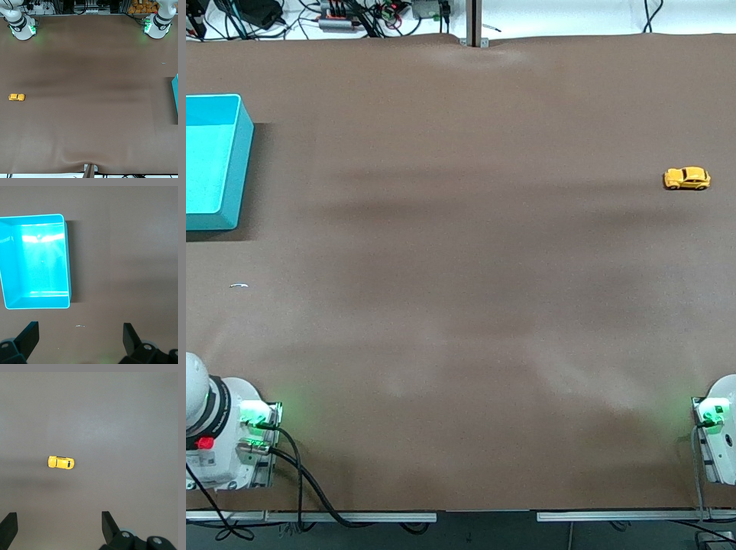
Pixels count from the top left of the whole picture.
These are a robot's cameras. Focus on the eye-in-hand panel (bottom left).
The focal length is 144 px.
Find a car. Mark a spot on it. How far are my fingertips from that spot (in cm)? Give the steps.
Where the fingertips would meet: at (60, 513), depth ≈ 16.4 cm
Car: at (60, 462), depth ≈ 55.6 cm
Forward = object depth - fingertip depth = 55.6 - 16.4 = 39.2 cm
Right of the fingertips ≈ -2.3 cm
Down from the fingertips ≈ -5.6 cm
Straight-line distance = √(forward² + right² + down²) = √(39.2² + (-2.3)² + (-5.6)²) = 39.7 cm
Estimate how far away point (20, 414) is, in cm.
57.7
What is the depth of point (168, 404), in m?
0.55
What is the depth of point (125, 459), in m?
0.59
